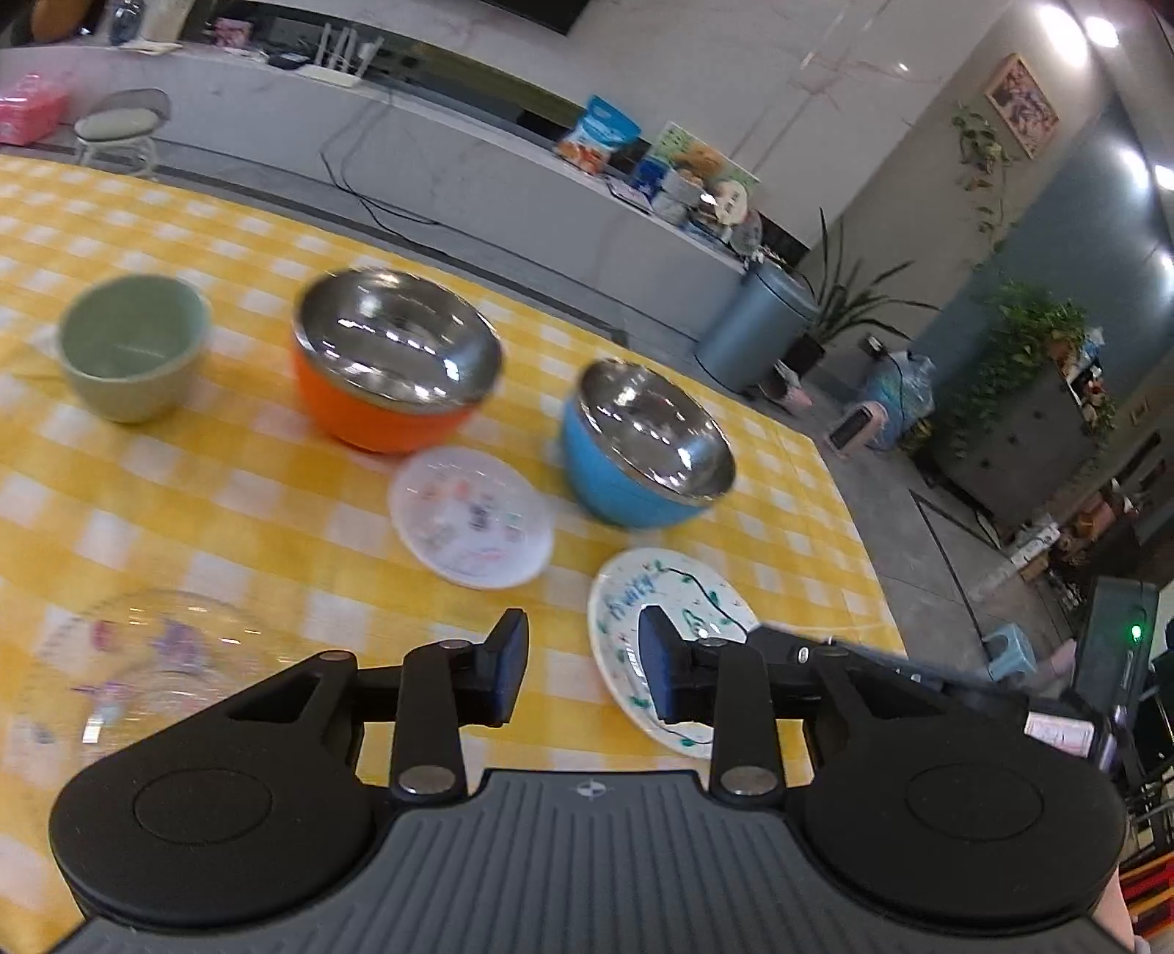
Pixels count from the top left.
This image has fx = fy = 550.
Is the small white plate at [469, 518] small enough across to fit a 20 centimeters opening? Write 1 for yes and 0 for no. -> 1
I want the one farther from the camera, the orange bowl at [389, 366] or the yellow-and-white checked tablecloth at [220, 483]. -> the orange bowl
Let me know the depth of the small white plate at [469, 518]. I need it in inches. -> 12 inches
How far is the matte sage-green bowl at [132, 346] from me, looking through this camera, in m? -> 0.22 meters
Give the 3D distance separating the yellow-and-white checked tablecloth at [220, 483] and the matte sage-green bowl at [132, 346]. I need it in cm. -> 11 centimeters
